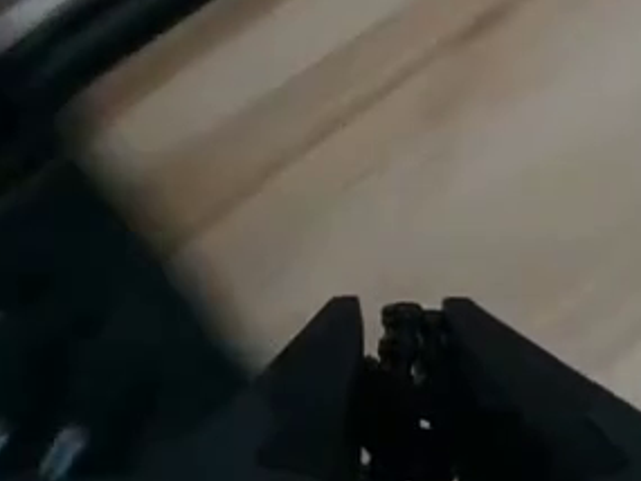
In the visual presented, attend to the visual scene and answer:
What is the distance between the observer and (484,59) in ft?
0.811

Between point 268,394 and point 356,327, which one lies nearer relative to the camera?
point 268,394

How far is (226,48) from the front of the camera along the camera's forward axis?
254mm

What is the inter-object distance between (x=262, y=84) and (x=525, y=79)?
0.296 ft

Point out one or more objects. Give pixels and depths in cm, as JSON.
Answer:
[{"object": "black trinket", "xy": [401, 389], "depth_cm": 9.8}]

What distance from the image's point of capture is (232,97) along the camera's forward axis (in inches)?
9.85

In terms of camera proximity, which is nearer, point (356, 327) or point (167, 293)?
point (356, 327)

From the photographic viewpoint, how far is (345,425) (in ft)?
0.238

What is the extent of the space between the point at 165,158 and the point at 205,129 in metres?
0.017

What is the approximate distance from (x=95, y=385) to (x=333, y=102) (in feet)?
0.394

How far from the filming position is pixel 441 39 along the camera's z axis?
0.818 feet

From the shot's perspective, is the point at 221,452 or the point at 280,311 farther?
the point at 280,311

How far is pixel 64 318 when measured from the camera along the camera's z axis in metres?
0.237

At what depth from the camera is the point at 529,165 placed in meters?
0.239

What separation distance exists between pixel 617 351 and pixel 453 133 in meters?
0.088

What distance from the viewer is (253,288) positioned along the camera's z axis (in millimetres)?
237

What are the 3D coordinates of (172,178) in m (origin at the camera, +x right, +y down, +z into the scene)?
(-0.050, -0.021, 0.246)

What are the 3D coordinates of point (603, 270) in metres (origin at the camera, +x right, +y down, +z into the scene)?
(0.091, 0.010, 0.231)
